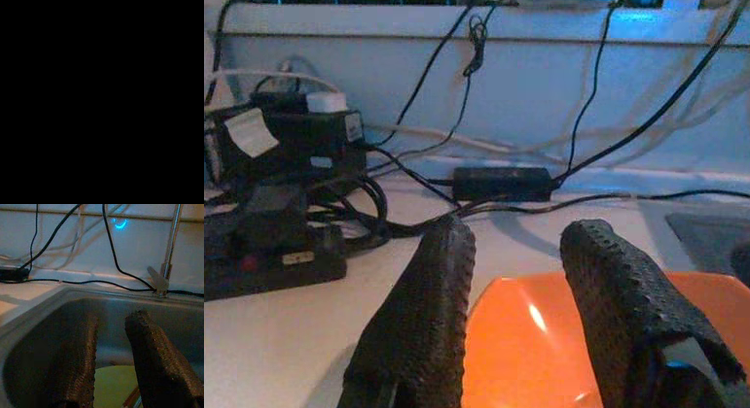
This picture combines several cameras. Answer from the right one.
Depth-wise, of the spot at column 438, row 247 and the adapter box at pixel column 500, row 182, the nearer is the spot at column 438, row 247.
The black power strip at pixel column 258, row 253 has a depth from the camera of 33.8 centimetres.
Of the spot at column 454, row 164 and the power gear at pixel column 247, row 131, the one sitting further away is the spot at column 454, row 164.
